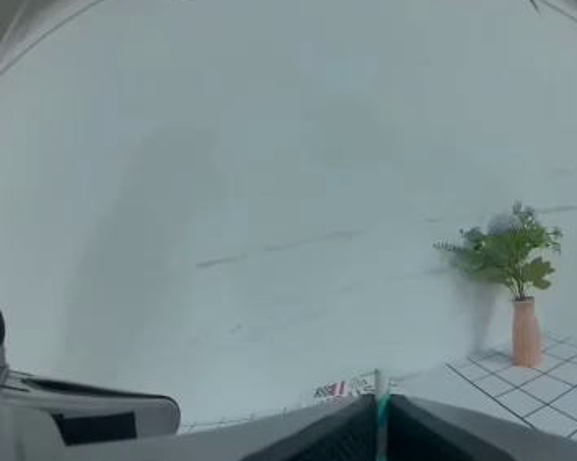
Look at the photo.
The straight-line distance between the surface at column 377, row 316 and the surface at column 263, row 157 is 40.5 cm.
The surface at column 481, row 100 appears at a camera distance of 51.0 cm.
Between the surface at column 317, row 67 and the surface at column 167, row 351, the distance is 71.0 cm.
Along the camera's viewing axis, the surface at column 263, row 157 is 53.8 cm out.
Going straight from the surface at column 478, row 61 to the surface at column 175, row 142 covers 84.0 cm.
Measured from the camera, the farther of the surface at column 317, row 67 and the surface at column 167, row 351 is the surface at column 317, row 67.
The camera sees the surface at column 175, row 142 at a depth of 57.6 cm.
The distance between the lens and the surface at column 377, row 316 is 44.7 cm.
